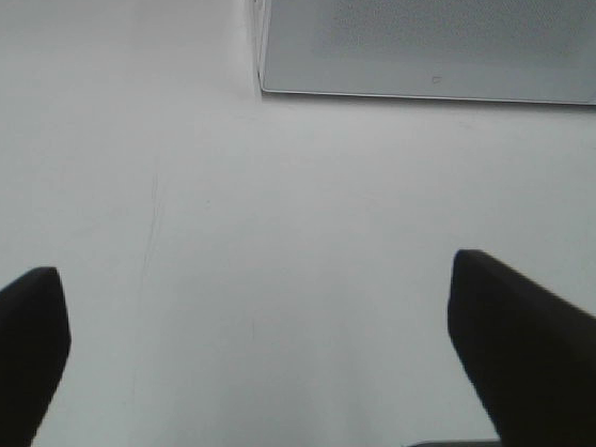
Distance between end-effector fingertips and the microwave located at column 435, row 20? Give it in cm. 40.9cm
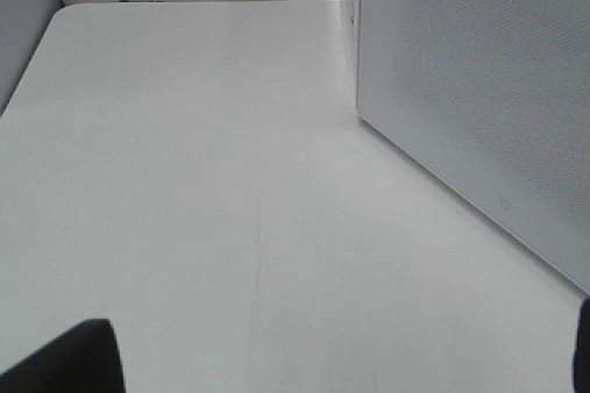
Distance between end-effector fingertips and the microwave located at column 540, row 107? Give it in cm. 28.7cm
